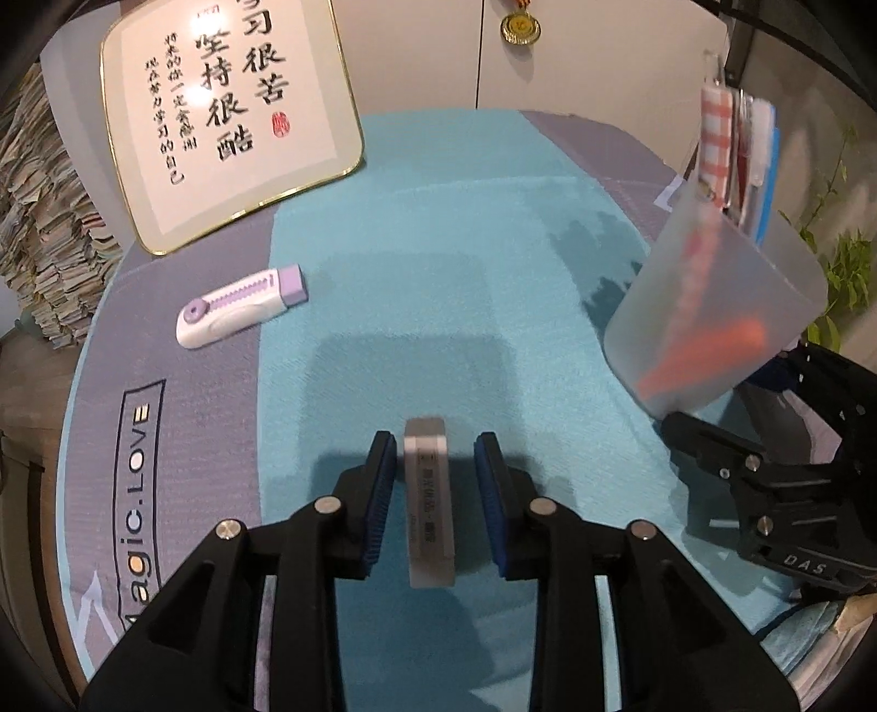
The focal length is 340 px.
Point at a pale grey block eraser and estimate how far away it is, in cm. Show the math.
Location: (431, 509)
Opposite edges: (406, 503), (451, 501)
Span in pixels = √((451 − 406)² + (503 − 501)²) = 45 px
Physical span ≈ 1.5 cm
Distance from the camera = focal length × physical span / span in pixels = 340 × 1.5 / 45 = 11.3 cm
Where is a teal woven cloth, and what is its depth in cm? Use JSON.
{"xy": [438, 263], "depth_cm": 17.5}
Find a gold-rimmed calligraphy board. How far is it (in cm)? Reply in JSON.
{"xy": [230, 120], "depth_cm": 15.8}
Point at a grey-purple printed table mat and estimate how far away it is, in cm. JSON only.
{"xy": [181, 438], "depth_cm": 12.1}
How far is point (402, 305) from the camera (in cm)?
16.0
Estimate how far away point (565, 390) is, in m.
0.14
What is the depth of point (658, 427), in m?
0.13
